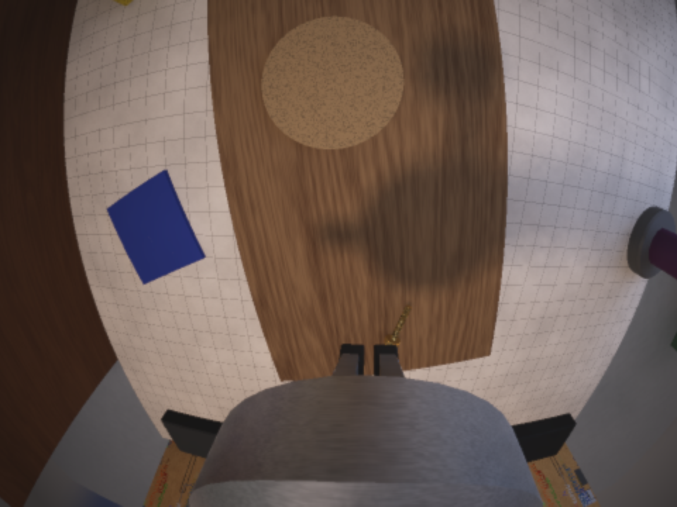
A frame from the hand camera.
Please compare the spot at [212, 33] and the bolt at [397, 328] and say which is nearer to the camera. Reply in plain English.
The spot at [212, 33] is closer to the camera.
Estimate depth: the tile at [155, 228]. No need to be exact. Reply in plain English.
237mm or so.
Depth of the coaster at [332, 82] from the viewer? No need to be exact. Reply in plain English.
Looks like 192mm.
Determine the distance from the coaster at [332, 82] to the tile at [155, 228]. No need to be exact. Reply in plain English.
Somewhere around 192mm.
